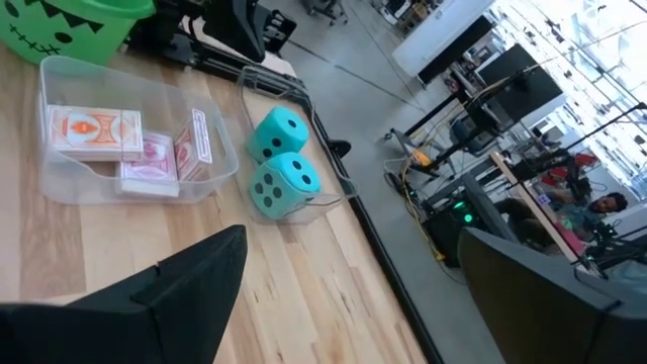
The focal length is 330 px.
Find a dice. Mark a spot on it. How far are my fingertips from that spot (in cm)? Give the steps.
Where the fingertips would meet: at (354, 240), depth ~ 10.9 cm
Dice: at (279, 137), depth ~ 56.0 cm
Ahead = object depth - fingertip depth = 56.0 - 10.9 = 45.1 cm
Right of the fingertips ~ -8.4 cm
Down from the fingertips ~ -10.0 cm
Distance = sqrt(ahead**2 + right**2 + down**2) = sqrt(45.1**2 + (-8.4)**2 + (-10.0)**2) = 47.0 cm
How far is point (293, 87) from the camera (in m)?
0.82
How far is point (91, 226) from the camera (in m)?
0.34
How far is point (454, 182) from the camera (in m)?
3.22
